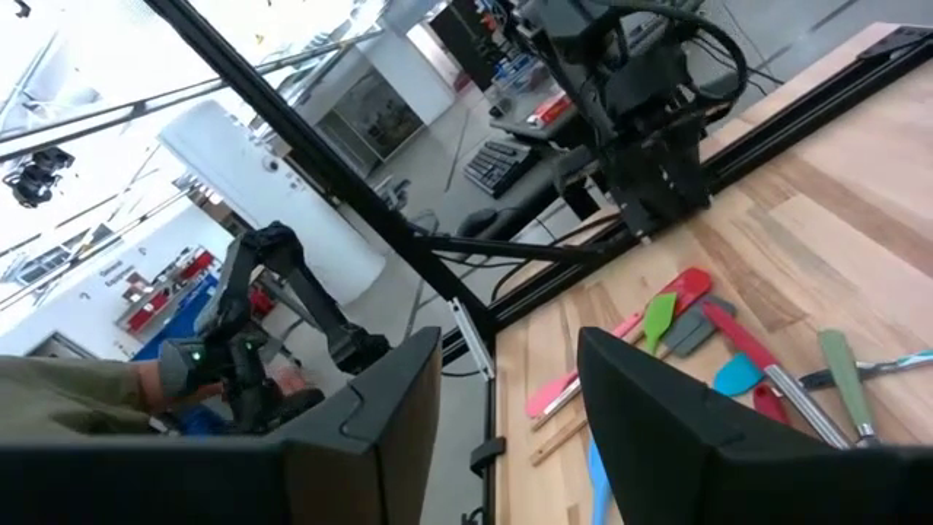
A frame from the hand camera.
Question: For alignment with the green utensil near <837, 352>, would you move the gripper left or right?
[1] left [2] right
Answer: [2] right

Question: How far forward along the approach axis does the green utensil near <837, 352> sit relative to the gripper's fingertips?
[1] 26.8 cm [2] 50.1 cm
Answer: [1] 26.8 cm

